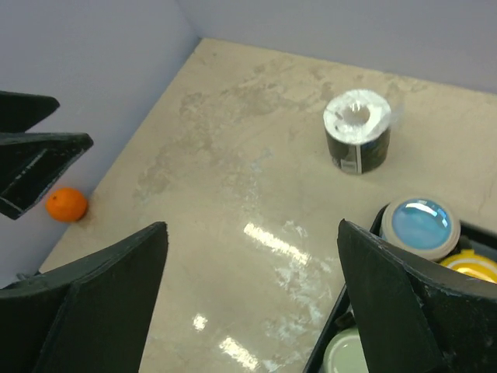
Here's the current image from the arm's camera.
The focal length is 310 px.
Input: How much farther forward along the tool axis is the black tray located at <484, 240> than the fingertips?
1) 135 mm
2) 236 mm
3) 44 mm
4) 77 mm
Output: 1)
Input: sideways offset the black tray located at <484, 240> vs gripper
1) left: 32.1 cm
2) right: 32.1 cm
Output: 2)
